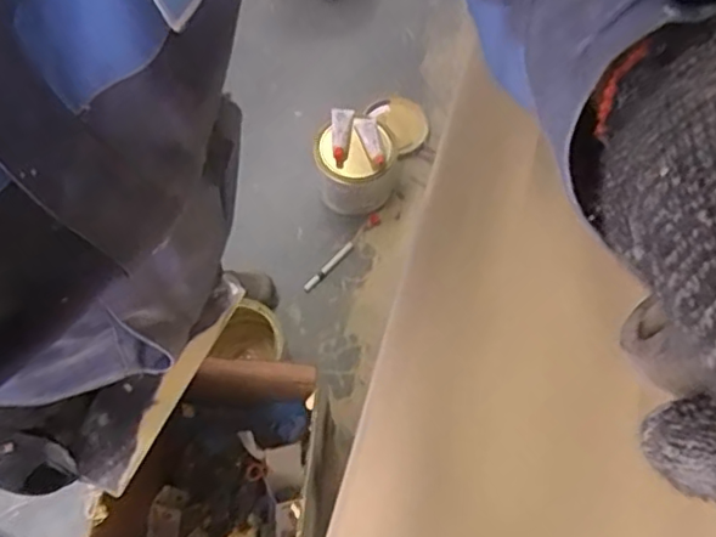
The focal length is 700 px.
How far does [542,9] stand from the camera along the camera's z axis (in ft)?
0.64

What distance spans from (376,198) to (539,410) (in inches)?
50.60

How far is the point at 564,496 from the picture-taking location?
206mm

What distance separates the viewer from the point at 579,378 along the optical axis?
219 millimetres

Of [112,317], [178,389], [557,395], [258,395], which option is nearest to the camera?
[557,395]

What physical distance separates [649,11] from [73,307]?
0.25 m

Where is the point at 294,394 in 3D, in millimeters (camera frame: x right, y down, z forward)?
(-107, 213, 1180)

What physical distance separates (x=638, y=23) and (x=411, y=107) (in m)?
1.47

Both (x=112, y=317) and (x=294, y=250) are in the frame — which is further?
(x=294, y=250)

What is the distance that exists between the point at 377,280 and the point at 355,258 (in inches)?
2.58

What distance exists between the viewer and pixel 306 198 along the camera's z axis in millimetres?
1488

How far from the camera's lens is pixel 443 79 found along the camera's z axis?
5.349 ft

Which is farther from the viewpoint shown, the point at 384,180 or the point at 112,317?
the point at 384,180

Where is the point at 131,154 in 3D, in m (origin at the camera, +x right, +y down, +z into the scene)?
(-0.097, -0.049, 0.298)

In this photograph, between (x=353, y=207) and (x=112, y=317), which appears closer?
(x=112, y=317)

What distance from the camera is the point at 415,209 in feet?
4.90

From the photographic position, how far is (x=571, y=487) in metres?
0.21

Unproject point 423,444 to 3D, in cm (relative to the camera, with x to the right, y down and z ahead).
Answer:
(2.7, 7.2, 28.6)

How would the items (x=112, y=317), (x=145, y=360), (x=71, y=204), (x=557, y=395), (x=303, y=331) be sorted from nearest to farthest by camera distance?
1. (x=557, y=395)
2. (x=71, y=204)
3. (x=112, y=317)
4. (x=145, y=360)
5. (x=303, y=331)

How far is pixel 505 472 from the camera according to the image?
0.23 meters

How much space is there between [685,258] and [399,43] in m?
1.69

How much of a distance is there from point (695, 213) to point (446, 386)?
0.19 metres

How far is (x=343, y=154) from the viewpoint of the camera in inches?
55.23
